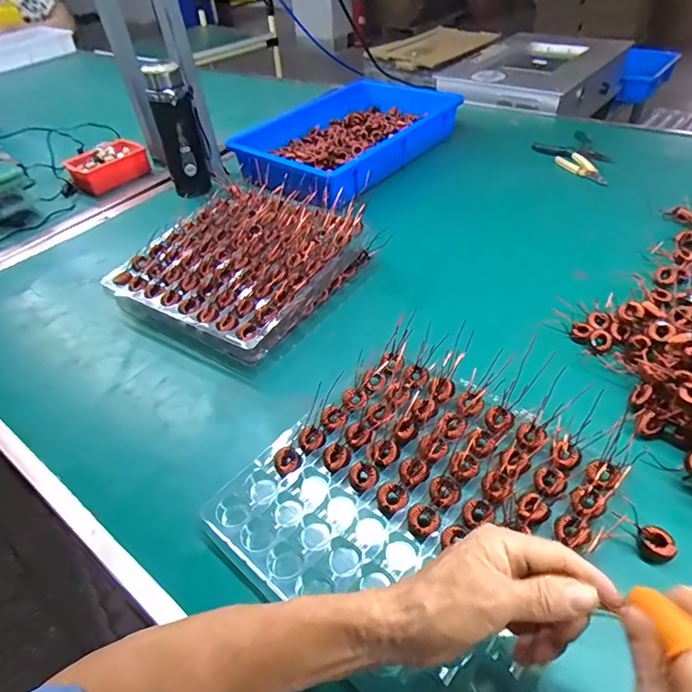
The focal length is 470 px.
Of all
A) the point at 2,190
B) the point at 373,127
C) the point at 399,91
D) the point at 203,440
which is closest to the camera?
the point at 203,440

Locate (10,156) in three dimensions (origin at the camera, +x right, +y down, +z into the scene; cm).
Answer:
(-64.3, -36.3, 90.6)

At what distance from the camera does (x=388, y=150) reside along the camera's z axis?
89.4 cm

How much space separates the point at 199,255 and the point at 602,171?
730mm

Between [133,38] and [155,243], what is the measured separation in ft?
2.18

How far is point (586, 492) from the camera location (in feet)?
1.34

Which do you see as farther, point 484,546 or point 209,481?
point 209,481

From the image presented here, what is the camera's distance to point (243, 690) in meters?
0.29

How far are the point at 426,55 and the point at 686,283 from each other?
3.928ft

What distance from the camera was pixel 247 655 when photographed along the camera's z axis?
0.29 meters

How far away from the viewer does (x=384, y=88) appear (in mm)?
1135

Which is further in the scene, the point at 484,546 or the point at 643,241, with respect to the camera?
the point at 643,241

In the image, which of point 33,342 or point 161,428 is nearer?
point 161,428

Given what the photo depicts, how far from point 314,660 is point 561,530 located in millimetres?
228

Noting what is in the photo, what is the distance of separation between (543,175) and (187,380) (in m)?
0.72

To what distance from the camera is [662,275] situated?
626 mm

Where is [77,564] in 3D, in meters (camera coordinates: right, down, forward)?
(-0.606, 0.495, 1.069)

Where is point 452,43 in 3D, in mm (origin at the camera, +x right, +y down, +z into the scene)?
(330, -937, 1465)

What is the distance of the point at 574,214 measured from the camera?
0.77 m

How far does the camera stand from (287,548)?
1.325 feet

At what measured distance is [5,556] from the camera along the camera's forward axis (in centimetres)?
106.7

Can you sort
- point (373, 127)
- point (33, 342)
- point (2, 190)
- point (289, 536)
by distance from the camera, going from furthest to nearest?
point (373, 127) > point (2, 190) > point (33, 342) > point (289, 536)

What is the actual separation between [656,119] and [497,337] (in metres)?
1.25
